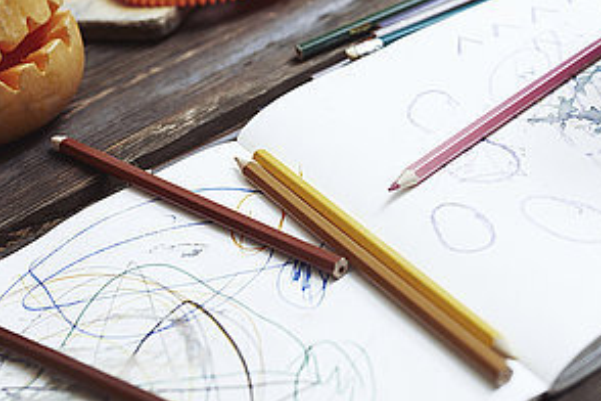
The real-world distance between the yellow colored pencil located at (383, 277) and the brown colored pencil located at (93, 379) is approximately 106 millimetres.
Straight-line distance, point (469, 82) to point (39, 119): 183 millimetres.
The estimated depth of the brown colored pencil located at (93, 379) from the camera is 547 millimetres.
Relative to the camera, the yellow colored pencil located at (383, 277) sits at a depth of 573 millimetres.
A string stretched from point (328, 193) to point (86, 354) would measure 112 millimetres.
Looking through the camera, point (86, 354) is about 563 millimetres away.
Point (328, 193) lies at roughly 622 millimetres from the camera.
